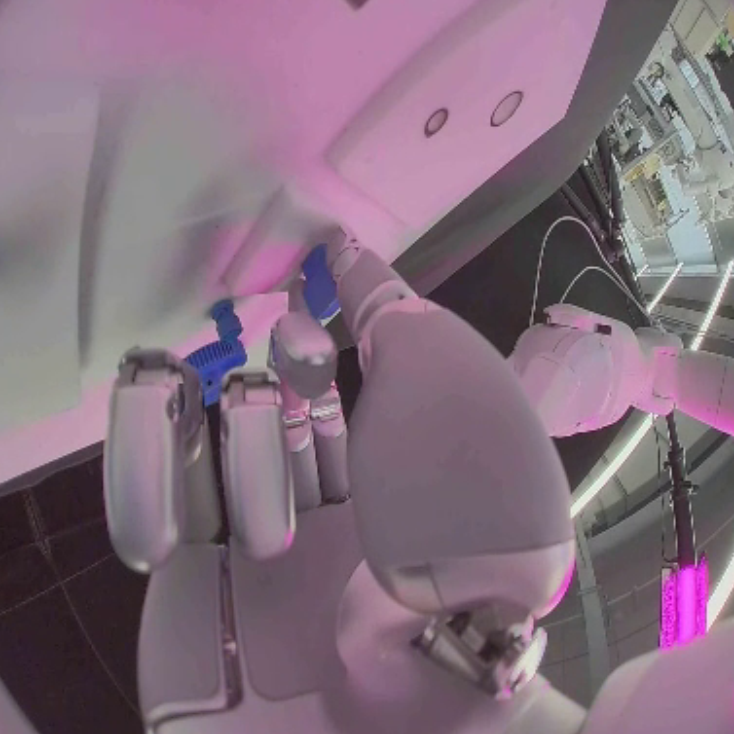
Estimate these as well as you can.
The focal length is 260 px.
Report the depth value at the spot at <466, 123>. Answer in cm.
9.8
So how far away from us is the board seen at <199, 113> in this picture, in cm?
4.4
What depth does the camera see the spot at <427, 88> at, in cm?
7.0
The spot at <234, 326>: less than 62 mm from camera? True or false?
false
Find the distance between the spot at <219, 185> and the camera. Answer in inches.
2.6
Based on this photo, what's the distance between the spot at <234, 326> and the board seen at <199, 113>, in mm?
94
